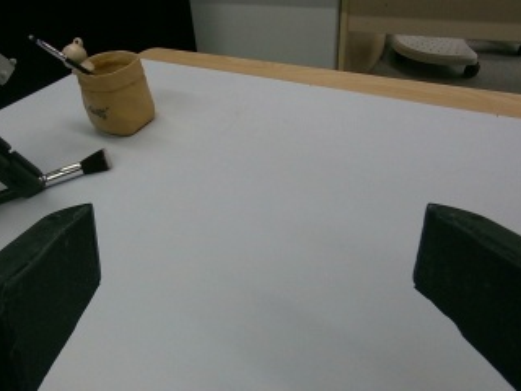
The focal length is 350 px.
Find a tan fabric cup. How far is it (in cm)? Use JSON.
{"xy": [116, 93], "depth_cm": 38.6}
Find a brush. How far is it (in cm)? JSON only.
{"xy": [96, 163], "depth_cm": 36.8}
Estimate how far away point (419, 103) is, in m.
0.387
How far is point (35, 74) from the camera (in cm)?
118.1
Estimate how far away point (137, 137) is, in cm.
41.5
